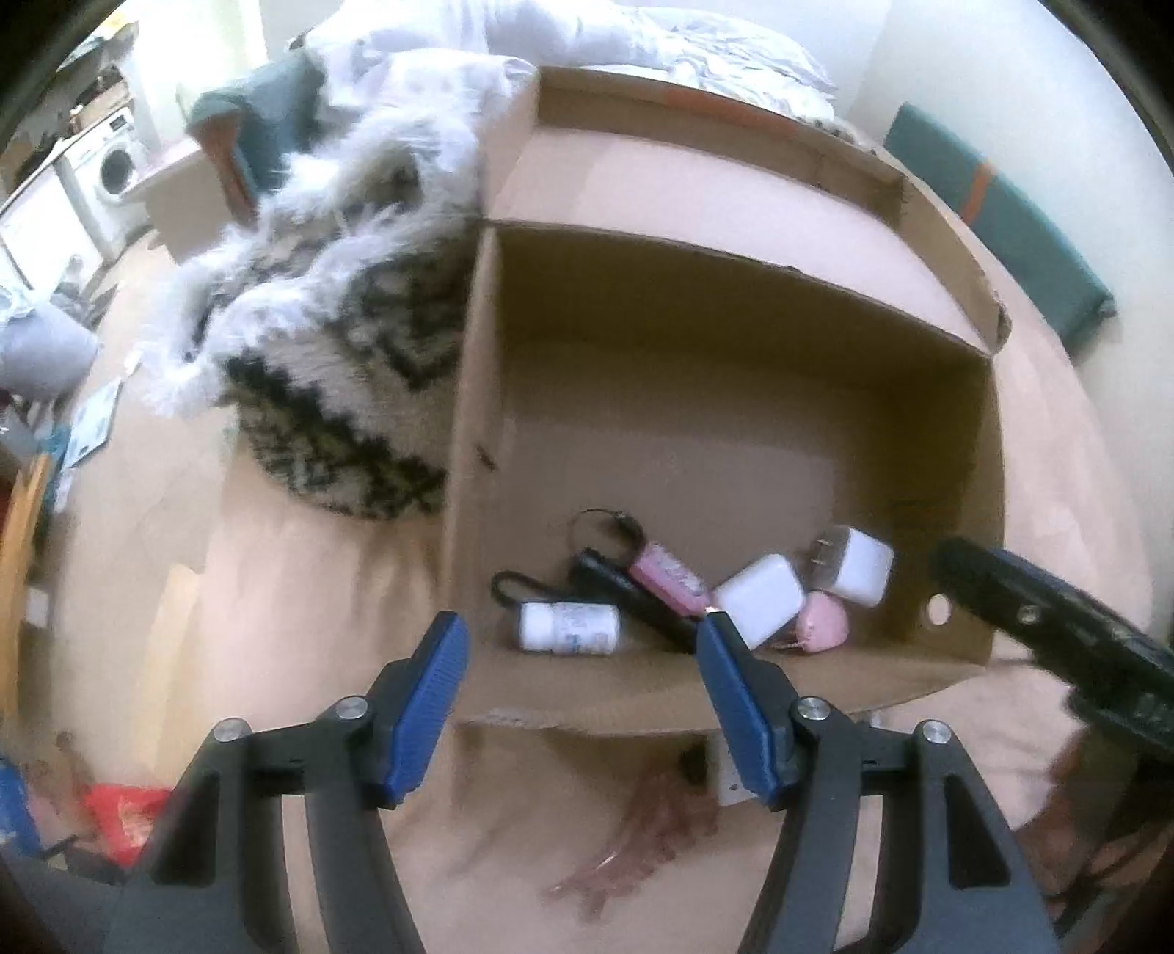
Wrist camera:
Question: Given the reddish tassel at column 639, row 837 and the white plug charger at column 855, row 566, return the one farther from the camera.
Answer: The white plug charger.

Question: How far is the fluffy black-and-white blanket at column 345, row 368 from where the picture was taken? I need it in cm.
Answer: 20.3 centimeters.

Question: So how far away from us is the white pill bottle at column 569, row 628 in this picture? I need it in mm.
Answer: 215 millimeters.

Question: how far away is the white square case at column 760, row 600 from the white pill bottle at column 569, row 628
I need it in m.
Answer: 0.106 meters.

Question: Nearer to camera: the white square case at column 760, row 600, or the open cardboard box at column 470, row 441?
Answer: The open cardboard box.

